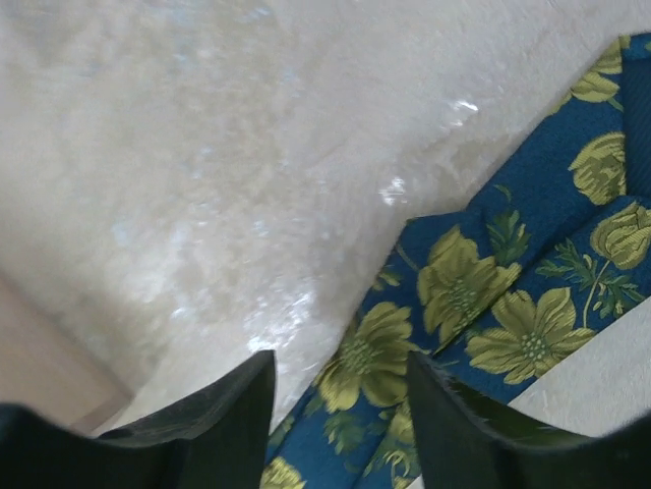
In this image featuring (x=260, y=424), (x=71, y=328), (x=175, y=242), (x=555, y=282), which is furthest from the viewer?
(x=71, y=328)

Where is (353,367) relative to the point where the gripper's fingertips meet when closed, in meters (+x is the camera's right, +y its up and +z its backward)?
(0.006, -0.008, -0.020)

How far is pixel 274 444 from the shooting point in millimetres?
181

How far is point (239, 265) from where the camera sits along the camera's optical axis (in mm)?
183

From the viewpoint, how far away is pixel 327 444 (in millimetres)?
175

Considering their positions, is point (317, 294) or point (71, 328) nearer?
point (317, 294)

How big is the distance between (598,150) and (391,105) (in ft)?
0.234

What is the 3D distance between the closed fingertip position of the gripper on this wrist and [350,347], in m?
0.021

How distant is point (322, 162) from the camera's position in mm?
167

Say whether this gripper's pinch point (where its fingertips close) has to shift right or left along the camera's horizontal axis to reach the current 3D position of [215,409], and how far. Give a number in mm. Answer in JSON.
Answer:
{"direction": "left", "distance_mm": 27}

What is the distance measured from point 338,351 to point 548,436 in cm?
10.4

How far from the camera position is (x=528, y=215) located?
14.7cm

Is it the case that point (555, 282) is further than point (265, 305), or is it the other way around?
point (265, 305)

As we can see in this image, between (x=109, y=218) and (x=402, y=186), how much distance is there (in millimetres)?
126

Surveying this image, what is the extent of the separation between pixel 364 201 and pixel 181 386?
11.8 cm

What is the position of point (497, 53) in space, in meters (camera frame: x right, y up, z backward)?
(0.058, 0.064, -0.146)

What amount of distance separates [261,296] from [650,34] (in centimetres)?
16.3

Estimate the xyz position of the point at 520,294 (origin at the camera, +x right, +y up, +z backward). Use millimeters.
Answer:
(68, -18, -151)

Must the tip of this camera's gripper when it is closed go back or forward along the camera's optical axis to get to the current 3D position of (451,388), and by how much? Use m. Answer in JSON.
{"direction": "back", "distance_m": 0.043}

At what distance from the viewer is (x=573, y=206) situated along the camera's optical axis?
0.145 m

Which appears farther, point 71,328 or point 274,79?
point 71,328

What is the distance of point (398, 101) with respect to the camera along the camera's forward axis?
0.514 ft

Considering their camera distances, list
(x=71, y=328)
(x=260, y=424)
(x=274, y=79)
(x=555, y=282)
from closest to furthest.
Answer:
(x=260, y=424) → (x=555, y=282) → (x=274, y=79) → (x=71, y=328)

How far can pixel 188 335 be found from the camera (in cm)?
19.5

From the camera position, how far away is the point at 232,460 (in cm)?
8.8

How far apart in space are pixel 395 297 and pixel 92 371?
0.472 feet

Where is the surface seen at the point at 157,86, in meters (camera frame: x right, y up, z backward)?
(-0.066, 0.063, -0.178)
